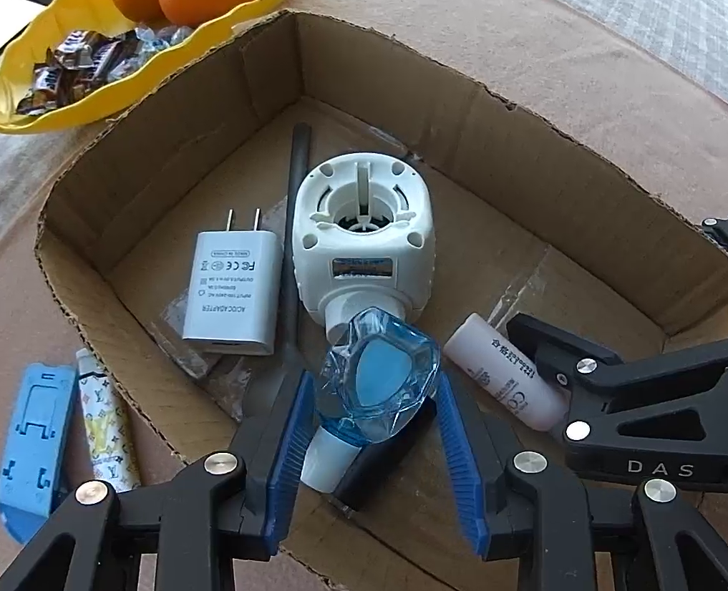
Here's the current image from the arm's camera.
Verify: the surface at <195, 356> has smaller depth from the camera than the surface at <637, 481>.
A: Yes B: No
B
Estimate the depth separation of the surface at <333, 137> relative to the surface at <438, 303>.
A: 3.3 cm B: 5.3 cm
A
Check the photo: how much farther is the surface at <7, 275> than the surface at <560, 386>?
A: 9.3 cm B: 5.7 cm C: 3.5 cm D: 15.1 cm
B
Tell me how far into the scene the surface at <51, 122> sits, measured from the camera.
A: 31.6 cm B: 52.5 cm C: 19.0 cm
C
How much is the distance from the surface at <560, 386> to the surface at <637, 481>?
A: 27.9 cm B: 15.7 cm C: 8.8 cm D: 5.0 cm
D
